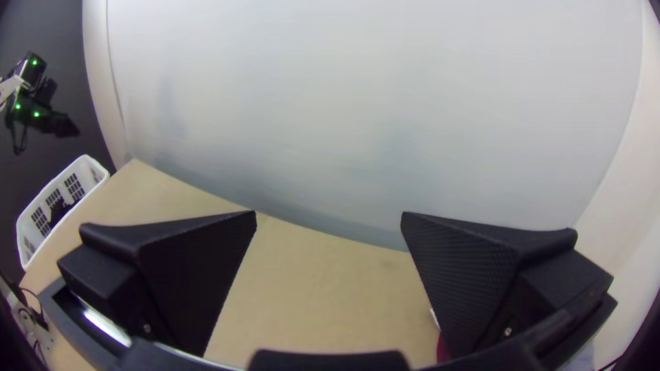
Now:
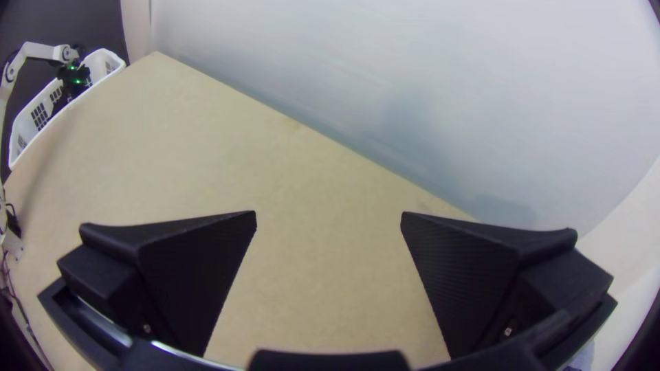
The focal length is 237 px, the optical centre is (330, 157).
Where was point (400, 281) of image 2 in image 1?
[374, 333]
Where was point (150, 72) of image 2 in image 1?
[132, 182]
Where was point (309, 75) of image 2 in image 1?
[267, 167]
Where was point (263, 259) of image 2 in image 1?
[254, 334]
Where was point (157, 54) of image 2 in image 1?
[135, 161]
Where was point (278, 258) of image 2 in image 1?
[266, 332]
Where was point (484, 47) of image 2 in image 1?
[409, 104]
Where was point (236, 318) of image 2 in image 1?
out of view
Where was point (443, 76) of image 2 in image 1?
[379, 142]
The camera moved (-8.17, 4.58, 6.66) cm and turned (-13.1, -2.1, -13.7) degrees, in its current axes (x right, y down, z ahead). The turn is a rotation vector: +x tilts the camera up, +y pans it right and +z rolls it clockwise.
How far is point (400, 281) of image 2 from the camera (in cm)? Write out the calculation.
Same point in image 1: (374, 333)
Lens distortion: too large to triangulate
Depth ≈ 31.2 cm
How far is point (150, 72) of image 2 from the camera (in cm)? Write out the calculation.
Same point in image 1: (132, 182)
Lens distortion: too large to triangulate
Depth ≈ 49.8 cm
